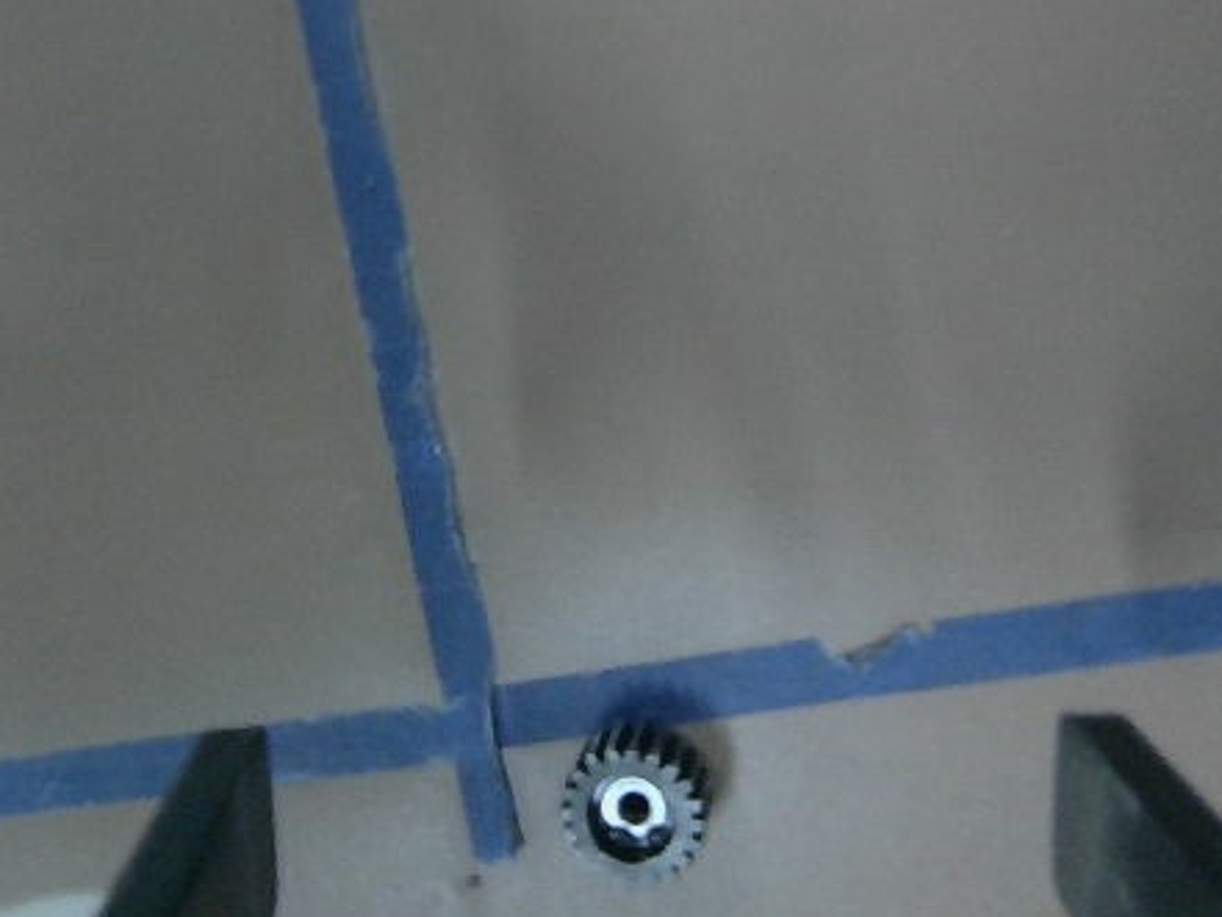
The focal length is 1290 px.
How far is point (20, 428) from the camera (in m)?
0.236
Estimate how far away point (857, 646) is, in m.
0.213
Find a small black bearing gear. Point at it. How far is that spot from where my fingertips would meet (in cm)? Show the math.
Where the fingertips would meet: at (654, 749), depth ≈ 16.0 cm
Small black bearing gear: at (638, 785), depth ≈ 22.0 cm
Ahead = object depth - fingertip depth = 22.0 - 16.0 = 6.0 cm
Right of the fingertips ≈ 0.2 cm
Down from the fingertips ≈ 2.8 cm
Distance = sqrt(ahead^2 + right^2 + down^2) = sqrt(6.0^2 + 0.2^2 + 2.8^2) = 6.6 cm
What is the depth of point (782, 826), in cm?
21.8
